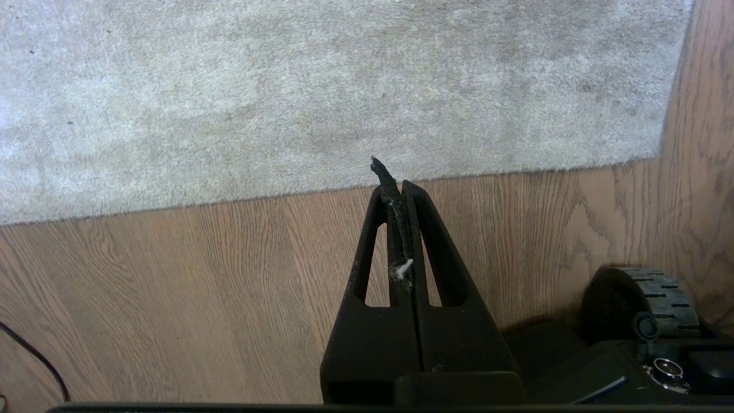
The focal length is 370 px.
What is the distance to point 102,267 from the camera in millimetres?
534

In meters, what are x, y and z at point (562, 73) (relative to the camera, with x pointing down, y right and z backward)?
(-0.155, 0.218, -0.419)

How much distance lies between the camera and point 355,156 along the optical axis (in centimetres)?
46.5

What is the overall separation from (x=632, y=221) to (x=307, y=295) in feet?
1.539

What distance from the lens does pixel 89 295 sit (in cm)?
55.2

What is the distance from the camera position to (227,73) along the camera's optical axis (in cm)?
42.7

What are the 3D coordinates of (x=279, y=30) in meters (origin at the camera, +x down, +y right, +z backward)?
(-0.197, -0.098, -0.408)

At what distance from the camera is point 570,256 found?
52.9cm

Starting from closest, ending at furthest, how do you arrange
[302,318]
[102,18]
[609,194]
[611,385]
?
1. [611,385]
2. [102,18]
3. [609,194]
4. [302,318]

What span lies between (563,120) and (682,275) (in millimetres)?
318

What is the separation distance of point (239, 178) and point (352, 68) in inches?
7.74

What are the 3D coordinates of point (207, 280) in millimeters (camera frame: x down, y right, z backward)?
(103, -239, -550)

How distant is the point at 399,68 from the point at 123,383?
0.679m

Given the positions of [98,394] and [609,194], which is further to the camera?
[98,394]

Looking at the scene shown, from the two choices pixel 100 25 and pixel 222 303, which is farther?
pixel 222 303

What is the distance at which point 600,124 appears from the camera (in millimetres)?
436

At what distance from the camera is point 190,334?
0.594 m

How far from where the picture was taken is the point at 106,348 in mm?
599

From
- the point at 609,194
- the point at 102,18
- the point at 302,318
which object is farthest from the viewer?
the point at 302,318

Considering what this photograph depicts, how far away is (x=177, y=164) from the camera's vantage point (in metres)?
0.470

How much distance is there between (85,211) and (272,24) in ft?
1.162

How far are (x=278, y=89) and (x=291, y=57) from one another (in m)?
0.039
